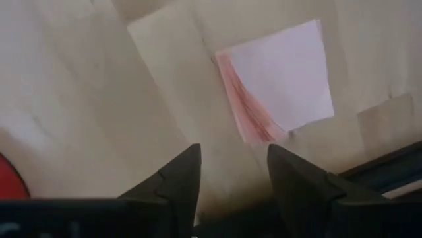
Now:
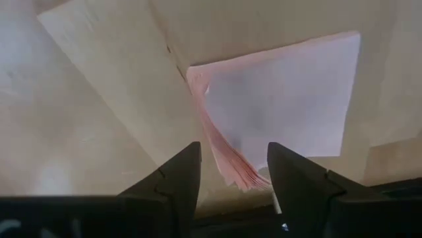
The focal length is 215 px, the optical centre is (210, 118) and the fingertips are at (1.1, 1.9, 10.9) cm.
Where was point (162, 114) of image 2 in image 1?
[197, 91]
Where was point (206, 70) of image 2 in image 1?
[227, 53]
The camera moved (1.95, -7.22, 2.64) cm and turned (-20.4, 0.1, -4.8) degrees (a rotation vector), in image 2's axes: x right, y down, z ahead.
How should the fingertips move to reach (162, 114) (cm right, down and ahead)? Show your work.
Same point in image 1: (197, 91)
Lens distortion: small
With the camera's turn undone = (197, 91) rotated by (20.4, -0.1, 4.8) degrees = (201, 5)
Parallax in y = 5 - 114 = -109 px
Pixels from centre = 5 - 118 = -113 px
Depth = (focal length × move down - pixels from centre × move ahead) / parallax = (215 × (-7.22) - (-113) × 2.64) / (-109) = (-1552.3 - (-298.32)) / (-109) = -1253.98 / (-109) = 11.5 cm
Right of the camera = (x - centre x) × depth / focal length = (162 - 210) × 11.5 / 215 = -2.6 cm
Down from the camera = (y - centre y) × depth / focal length = (114 - 118) × 11.5 / 215 = -0.2 cm
Offset = (right, down, depth) - fingertips = (-2.6, -0.2, 11.5) - (1.1, 1.9, 10.9) = (-3.7, -2.1, 0.6) cm
Would the fingertips close on that exact spot? maybe
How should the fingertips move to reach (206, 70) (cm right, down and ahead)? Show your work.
Same point in image 1: (227, 53)
Lens distortion: small
With the camera's turn undone = (227, 53) rotated by (20.4, -0.1, 4.8) degrees = (240, -43)
Parallax in y = -43 - 70 = -113 px
Pixels from centre = -43 - 118 = -161 px
Depth = (focal length × move down - pixels from centre × move ahead) / parallax = (215 × (-7.22) - (-161) × 2.64) / (-113) = (-1552.3 - (-425.04)) / (-113) = -1127.26 / (-113) = 10.0 cm
Right of the camera = (x - centre x) × depth / focal length = (206 - 210) × 10.0 / 215 = -0.2 cm
Down from the camera = (y - centre y) × depth / focal length = (70 - 118) × 10.0 / 215 = -2.2 cm
Offset = (right, down, depth) - fingertips = (-0.2, -2.2, 10.0) - (1.1, 1.9, 10.9) = (-1.3, -4.1, -0.9) cm
Would the fingertips close on that exact spot? no
